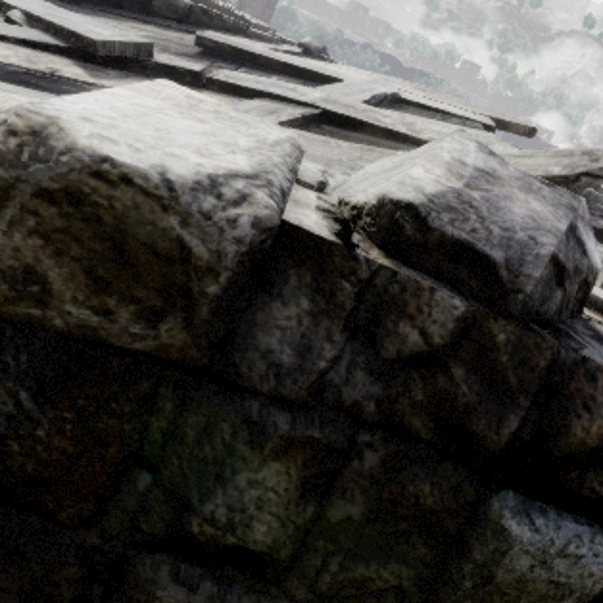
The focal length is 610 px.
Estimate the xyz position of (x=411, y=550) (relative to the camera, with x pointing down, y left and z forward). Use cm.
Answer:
(53, -24, 136)

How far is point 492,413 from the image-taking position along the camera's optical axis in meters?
1.22

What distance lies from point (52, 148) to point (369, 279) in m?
0.56

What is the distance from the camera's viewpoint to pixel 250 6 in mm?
41160

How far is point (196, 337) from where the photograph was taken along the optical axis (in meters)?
1.10

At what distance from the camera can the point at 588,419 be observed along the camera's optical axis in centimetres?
122

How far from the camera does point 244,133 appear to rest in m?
1.37

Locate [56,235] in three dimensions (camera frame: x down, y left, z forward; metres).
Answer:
(-0.11, 0.38, 1.01)

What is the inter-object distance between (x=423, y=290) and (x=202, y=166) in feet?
1.48

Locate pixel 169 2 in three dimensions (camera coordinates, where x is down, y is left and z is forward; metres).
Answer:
(-4.91, 2.13, 9.88)

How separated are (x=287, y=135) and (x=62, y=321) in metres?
0.74

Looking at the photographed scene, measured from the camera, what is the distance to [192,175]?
989 millimetres

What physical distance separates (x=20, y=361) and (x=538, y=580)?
115 centimetres

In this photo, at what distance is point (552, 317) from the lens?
130 cm

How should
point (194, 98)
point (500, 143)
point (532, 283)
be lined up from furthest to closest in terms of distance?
1. point (500, 143)
2. point (194, 98)
3. point (532, 283)

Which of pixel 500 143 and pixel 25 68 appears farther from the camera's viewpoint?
pixel 500 143

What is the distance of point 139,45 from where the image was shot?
6.74 m

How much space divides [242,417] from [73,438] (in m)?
0.33

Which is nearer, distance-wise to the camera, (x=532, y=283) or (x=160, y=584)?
(x=532, y=283)

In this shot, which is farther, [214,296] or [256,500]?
[256,500]

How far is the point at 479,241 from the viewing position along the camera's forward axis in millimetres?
1143

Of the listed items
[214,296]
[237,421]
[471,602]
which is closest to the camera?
[214,296]

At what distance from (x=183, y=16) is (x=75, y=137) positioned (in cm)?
1020
